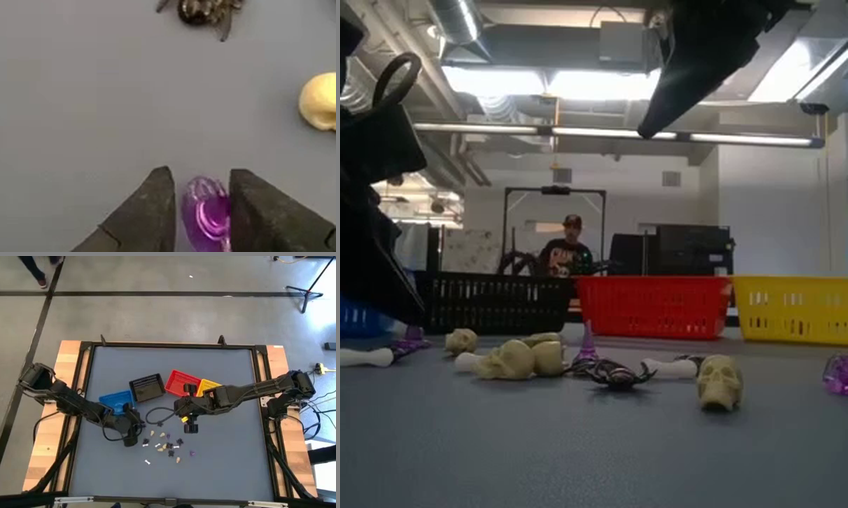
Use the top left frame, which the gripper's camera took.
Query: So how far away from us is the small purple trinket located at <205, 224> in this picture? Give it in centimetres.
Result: 12.2 centimetres.
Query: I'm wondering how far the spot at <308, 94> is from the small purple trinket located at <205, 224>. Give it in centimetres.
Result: 4.8 centimetres.
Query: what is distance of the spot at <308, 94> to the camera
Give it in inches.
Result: 5.2 inches.
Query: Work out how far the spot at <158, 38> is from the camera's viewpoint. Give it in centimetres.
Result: 14.7 centimetres.
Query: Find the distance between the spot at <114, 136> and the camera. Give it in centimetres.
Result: 13.2 centimetres.
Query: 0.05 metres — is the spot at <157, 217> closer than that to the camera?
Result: Nope.
